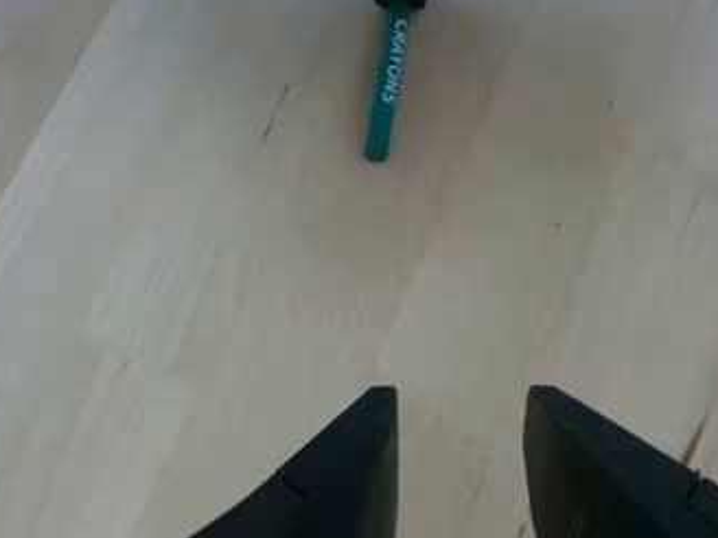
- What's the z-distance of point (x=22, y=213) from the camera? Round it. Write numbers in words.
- twenty-five centimetres
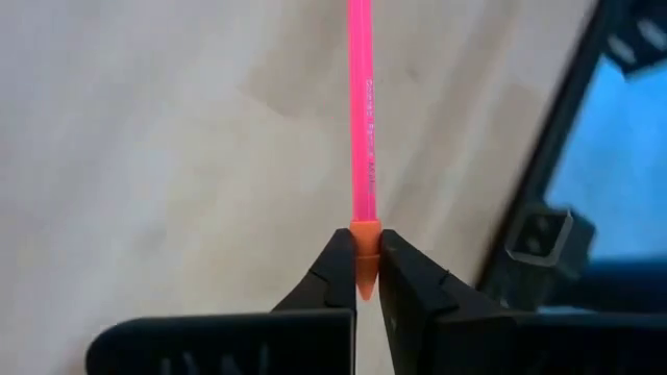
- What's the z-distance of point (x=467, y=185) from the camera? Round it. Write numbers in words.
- twenty-eight centimetres
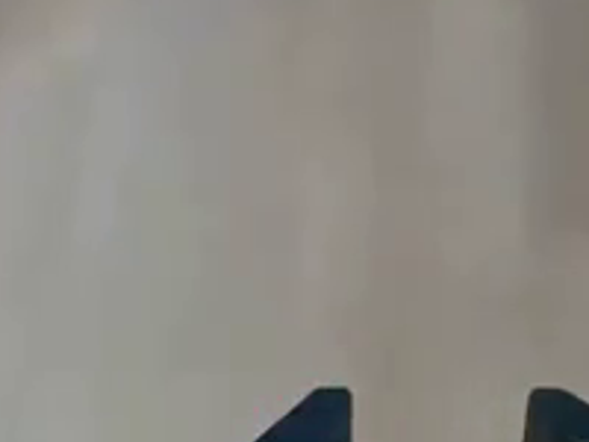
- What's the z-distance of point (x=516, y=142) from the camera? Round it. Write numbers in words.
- forty-one centimetres
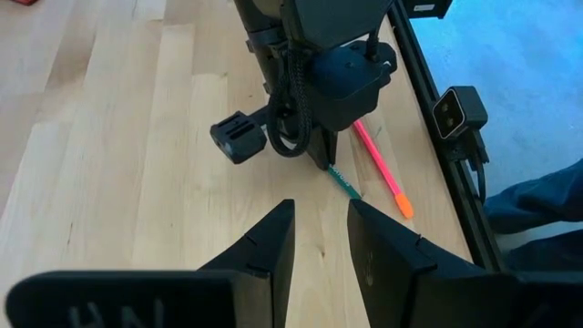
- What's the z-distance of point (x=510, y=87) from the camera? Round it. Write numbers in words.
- one hundred forty-three centimetres
